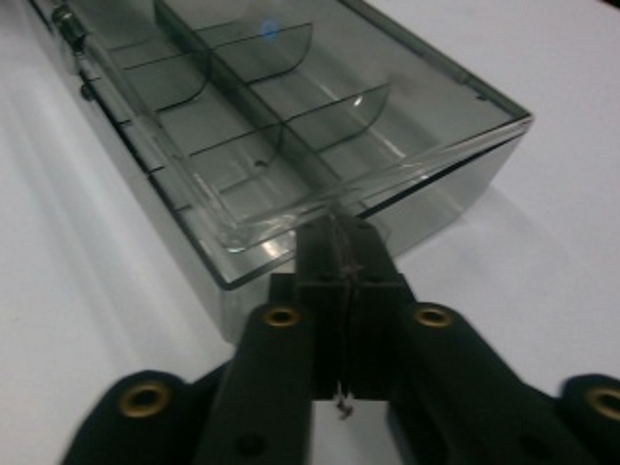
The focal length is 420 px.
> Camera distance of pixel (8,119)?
roughly 7.0 inches
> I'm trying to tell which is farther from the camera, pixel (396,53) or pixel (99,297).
pixel (396,53)
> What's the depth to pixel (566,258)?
roughly 7.0 inches
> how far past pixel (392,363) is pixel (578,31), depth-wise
roughly 9.7 inches
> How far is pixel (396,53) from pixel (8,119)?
roughly 6.7 inches
